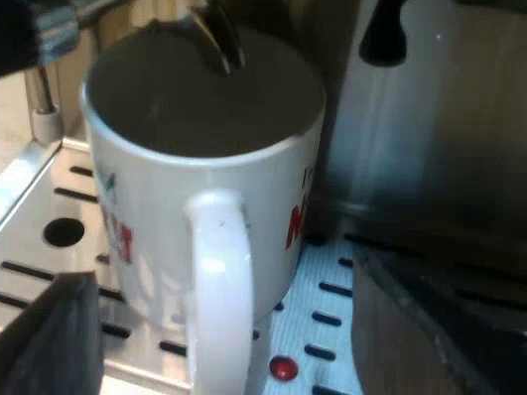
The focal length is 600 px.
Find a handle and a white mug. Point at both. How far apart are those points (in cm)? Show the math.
Handle: pixel (219, 318), depth ≈ 16.4 cm
White mug: pixel (203, 156), depth ≈ 17.9 cm
Offset across the image ≈ 4.4 cm
Depth offset = 17.9 - 16.4 = 1.5 cm
Distance = sqrt(offset across the image^2 + depth offset^2) = sqrt(4.4^2 + 1.5^2) = 4.6 cm
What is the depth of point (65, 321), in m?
0.10
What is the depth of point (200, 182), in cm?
17.8
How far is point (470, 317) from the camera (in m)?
0.09
